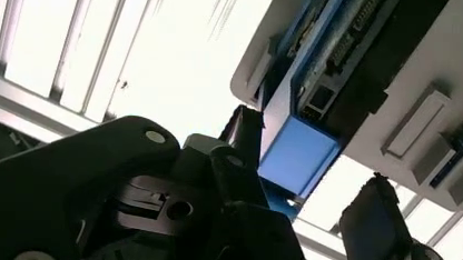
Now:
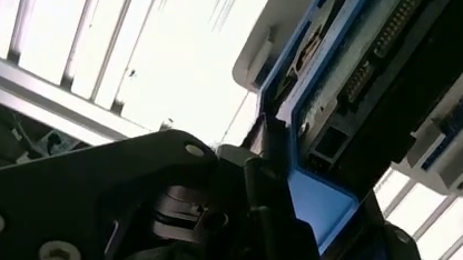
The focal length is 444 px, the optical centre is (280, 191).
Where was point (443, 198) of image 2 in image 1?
[452, 213]
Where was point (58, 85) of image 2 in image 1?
[46, 97]
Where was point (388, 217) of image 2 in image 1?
hidden
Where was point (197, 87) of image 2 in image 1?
[193, 99]
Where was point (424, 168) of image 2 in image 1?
[433, 185]
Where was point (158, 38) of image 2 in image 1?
[152, 48]
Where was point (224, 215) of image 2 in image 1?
moved
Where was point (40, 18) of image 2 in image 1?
[27, 27]
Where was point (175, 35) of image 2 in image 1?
[169, 45]
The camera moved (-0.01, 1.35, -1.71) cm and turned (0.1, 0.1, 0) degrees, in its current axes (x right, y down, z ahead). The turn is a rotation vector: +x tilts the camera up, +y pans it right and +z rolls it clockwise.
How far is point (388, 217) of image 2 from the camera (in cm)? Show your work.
Match in image 1: hidden, so can't triangulate
Estimated depth ≈ 39.4 cm
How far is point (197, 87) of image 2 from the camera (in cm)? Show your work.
Match in image 1: (193, 99)
Lens distortion: small
With the camera's turn undone = (193, 99) rotated by (-0.1, -0.1, 0) degrees = (192, 100)
Shift in y = 100 - 87 = 13 px
Pixels from centre = 100 - 191 = -91 px
Depth = (focal length · move down - pixels from centre · move ahead) / shift = (444 · 1.35 - (-91) · (-1.71)) / 13 = (599.4 - 155.61) / 13 = 443.79 / 13 = 34.1 cm
